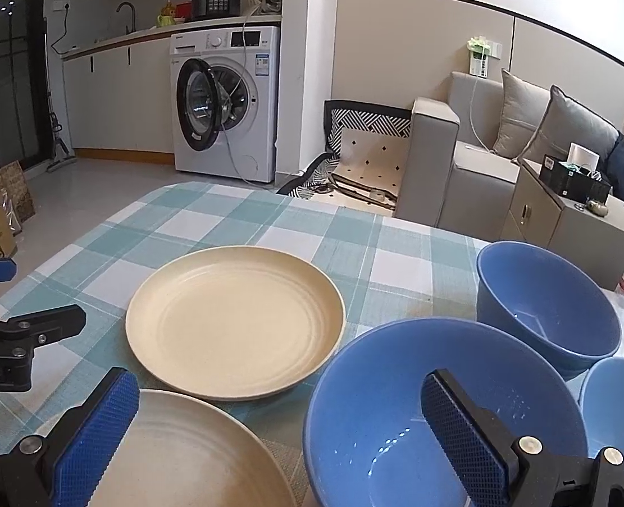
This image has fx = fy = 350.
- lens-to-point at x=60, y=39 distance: 1.69 meters
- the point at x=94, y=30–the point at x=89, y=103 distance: 0.75 meters
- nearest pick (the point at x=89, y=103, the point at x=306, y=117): The point at x=306, y=117
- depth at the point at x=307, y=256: 0.43 meters
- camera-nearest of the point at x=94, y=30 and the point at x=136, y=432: The point at x=136, y=432
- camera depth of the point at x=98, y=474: 0.06 meters
